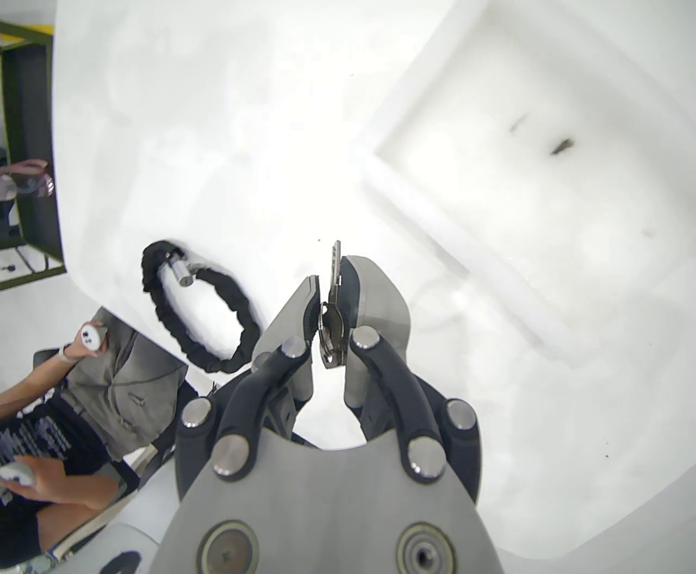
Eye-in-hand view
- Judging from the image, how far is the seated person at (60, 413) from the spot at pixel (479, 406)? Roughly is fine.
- 1088 millimetres
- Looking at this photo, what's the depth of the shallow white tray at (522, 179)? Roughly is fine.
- 199 millimetres
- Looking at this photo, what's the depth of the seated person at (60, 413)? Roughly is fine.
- 703 millimetres
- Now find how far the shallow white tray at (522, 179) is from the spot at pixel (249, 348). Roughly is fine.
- 361 millimetres
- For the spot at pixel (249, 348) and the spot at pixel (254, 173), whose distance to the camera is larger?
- the spot at pixel (249, 348)
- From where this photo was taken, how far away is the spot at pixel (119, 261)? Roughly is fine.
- 443 millimetres
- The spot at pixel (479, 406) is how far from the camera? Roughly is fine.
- 284 millimetres
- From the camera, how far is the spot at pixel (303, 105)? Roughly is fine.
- 256 millimetres
